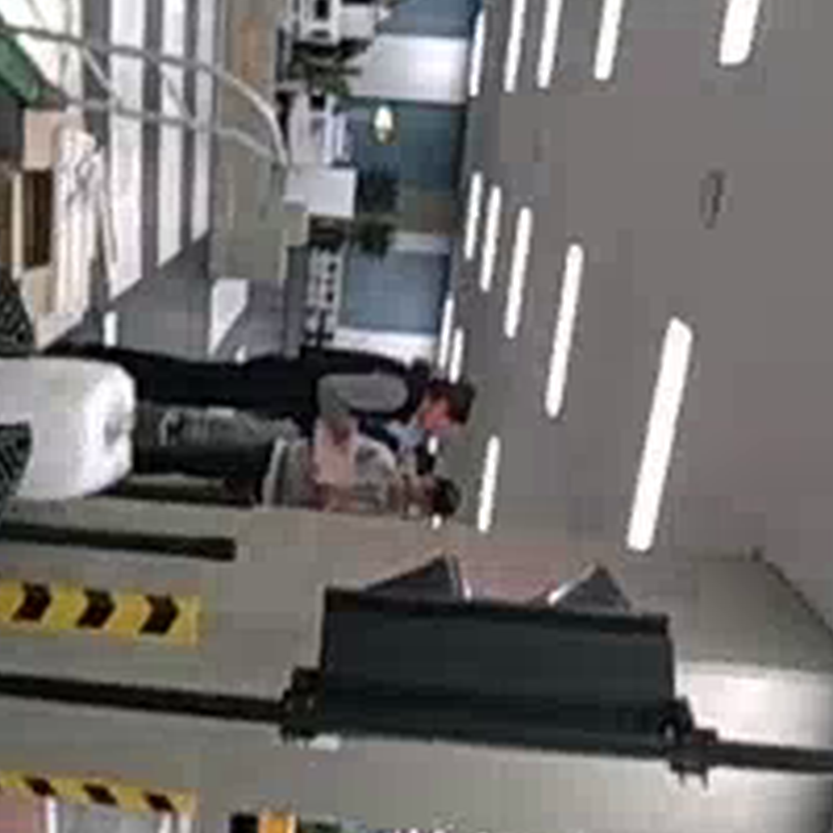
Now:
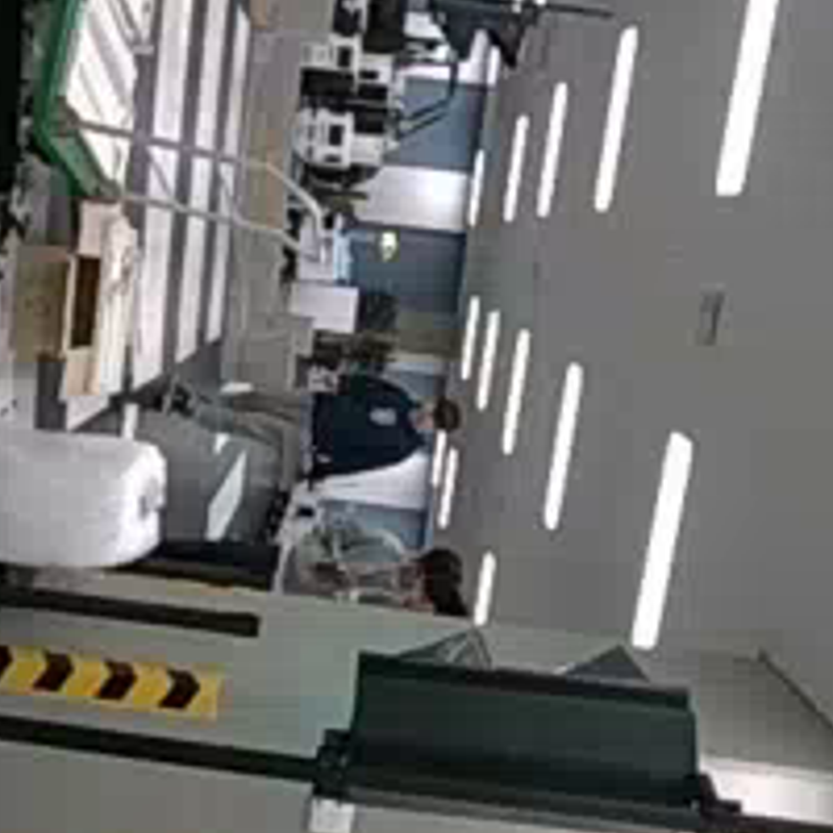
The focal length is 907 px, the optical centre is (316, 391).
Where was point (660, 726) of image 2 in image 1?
[634, 655]
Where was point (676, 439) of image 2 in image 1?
[675, 326]
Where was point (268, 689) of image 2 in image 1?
[249, 611]
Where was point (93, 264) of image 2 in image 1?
[43, 178]
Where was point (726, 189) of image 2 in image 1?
[730, 58]
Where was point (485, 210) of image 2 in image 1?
[485, 79]
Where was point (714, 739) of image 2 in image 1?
[701, 642]
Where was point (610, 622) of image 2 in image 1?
[608, 518]
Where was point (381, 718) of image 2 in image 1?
[348, 655]
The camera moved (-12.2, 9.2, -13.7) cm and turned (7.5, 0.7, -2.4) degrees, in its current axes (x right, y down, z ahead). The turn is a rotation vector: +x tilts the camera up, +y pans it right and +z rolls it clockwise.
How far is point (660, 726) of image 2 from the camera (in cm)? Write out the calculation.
Match in image 1: (634, 655)
Lens distortion: small
Without the rotation = (634, 655) rotated by (-7.5, -0.7, 2.4) degrees = (623, 802)
Disparity in y = 802 - 726 = 76 px
Pixels from centre = 802 - 391 = 411 px
Depth = (focal length * move down - pixels from centre * move ahead) / disparity = (907 * 9.2 - 411 * (-13.7)) / 76 = (8344.4 - (-5630.7)) / 76 = 13975.1 / 76 = 183.9 cm
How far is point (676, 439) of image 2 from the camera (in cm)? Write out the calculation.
Match in image 1: (675, 326)
Lens distortion: small
Without the rotation = (675, 326) rotated by (-7.5, -0.7, 2.4) degrees = (662, 460)
Disparity in y = 460 - 439 = 21 px
Pixels from centre = 460 - 391 = 69 px
Depth = (focal length * move down - pixels from centre * move ahead) / disparity = (907 * 9.2 - 69 * (-13.7)) / 21 = (8344.4 - (-945.3)) / 21 = 9289.7 / 21 = 442.4 cm
